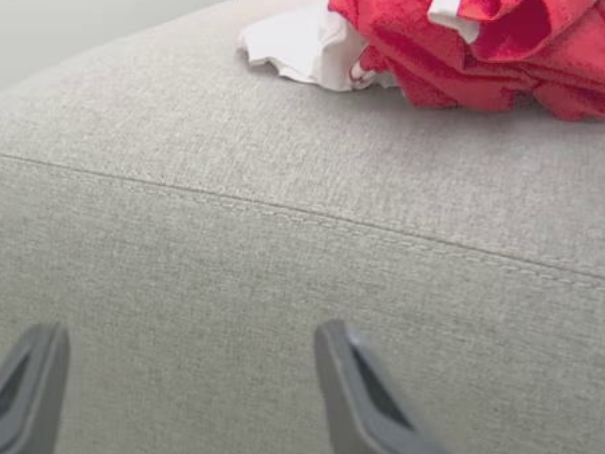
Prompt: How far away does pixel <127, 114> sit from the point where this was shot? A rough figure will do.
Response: 351 millimetres

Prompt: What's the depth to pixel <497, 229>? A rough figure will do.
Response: 284 millimetres

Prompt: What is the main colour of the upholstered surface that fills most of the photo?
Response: Light grey

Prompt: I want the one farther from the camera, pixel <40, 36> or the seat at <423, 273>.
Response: Pixel <40, 36>

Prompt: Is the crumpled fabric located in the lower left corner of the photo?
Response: No, it is at the upper right.

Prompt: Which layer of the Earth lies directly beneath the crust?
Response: The mantle

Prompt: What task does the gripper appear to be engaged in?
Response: The gripper appears to be preparing to pick up crumpled fabric from a piece of upholstered furniture.

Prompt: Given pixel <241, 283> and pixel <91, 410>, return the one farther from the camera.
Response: Pixel <91, 410>

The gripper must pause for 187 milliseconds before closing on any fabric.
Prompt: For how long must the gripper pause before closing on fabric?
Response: 187 milliseconds

